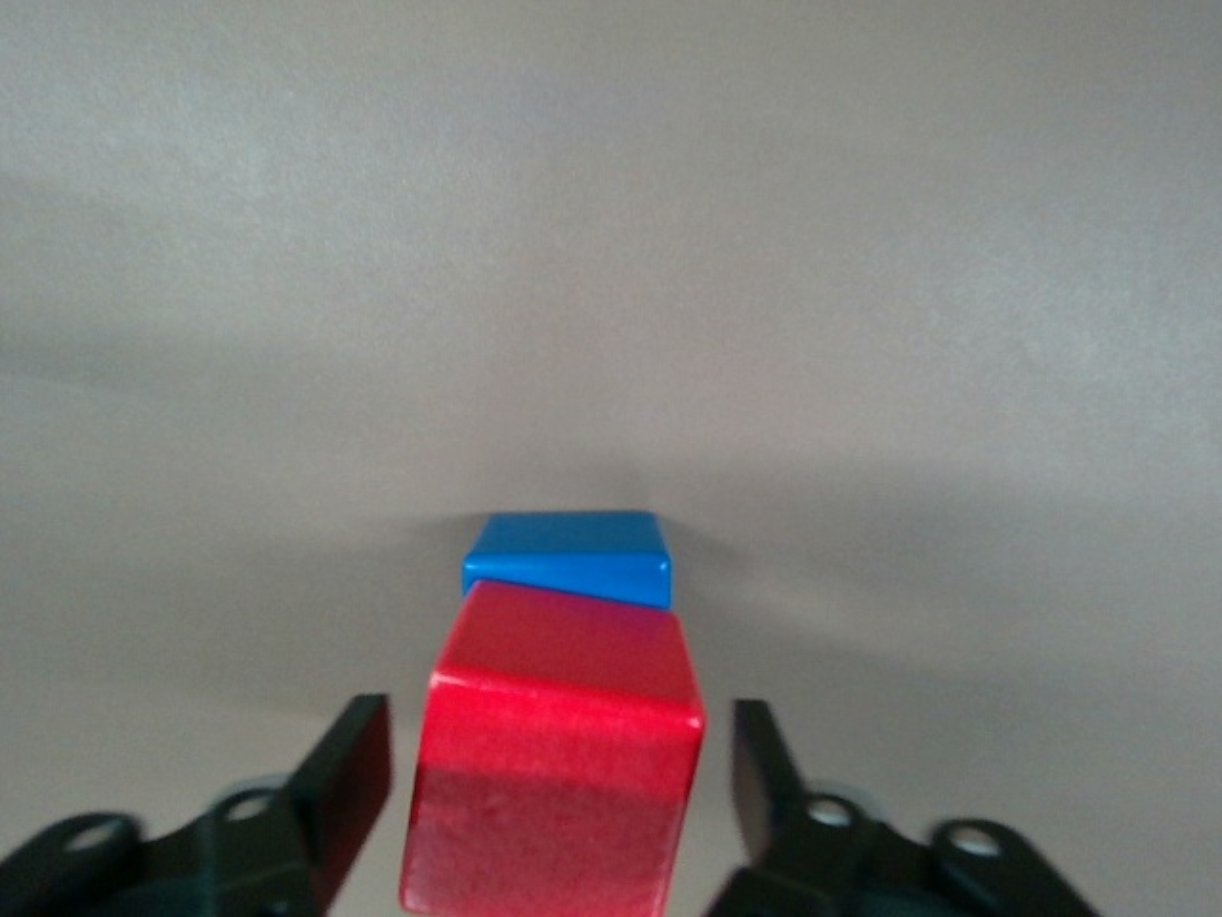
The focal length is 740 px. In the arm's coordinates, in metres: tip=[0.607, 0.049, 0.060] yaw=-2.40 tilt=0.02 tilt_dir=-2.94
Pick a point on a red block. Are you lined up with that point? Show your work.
Red block: pixel (556, 767)
Where the gripper would land: (567, 730)
Offset right in the image ≈ 0.000 m
Offset up in the image ≈ 0.011 m (measured in the arm's xy plane; from this camera angle, the point appears below the landing spot)
Image right, in the arm's axes = (cos(yaw), sin(yaw)) = (cos(-2.40), sin(-2.40)) = (-0.737, -0.675)
Image up, in the arm's axes = (-sin(yaw), cos(yaw)) = (0.675, -0.737)
Move = offset right × image right + offset up × image up = 0.000 × (-0.737, -0.675) + 0.011 × (0.675, -0.737) = (0.007, -0.008) m
Target = tip + move = (0.607, 0.049) + (0.007, -0.008) = (0.614, 0.041) m
Distance to move = √(0.007² + (-0.008)²) = 0.011 m
Lined up (within 0.02 m)? 0.011 < 0.02, so yes
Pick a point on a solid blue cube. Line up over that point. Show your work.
Solid blue cube: pixel (569, 554)
Where the gripper would land: (567, 730)
Offset right in the image ≈ 0.001 m
Offset up in the image ≈ 0.037 m
Image right, in the arm's axes = (cos(yaw), sin(yaw)) = (cos(-2.40), sin(-2.40)) = (-0.737, -0.675)
Image up, in the arm's axes = (-sin(yaw), cos(yaw)) = (0.675, -0.737)
Move = offset right × image right + offset up × image up = 0.001 × (-0.737, -0.675) + 0.037 × (0.675, -0.737) = (0.024, -0.028) m
Target = tip + move = (0.607, 0.049) + (0.024, -0.028) = (0.631, 0.021) m
Distance to move = √(0.024² + (-0.028)²) = 0.037 m
Lined up before the move (within 0.02 m)? 0.037 ≥ 0.02, so no
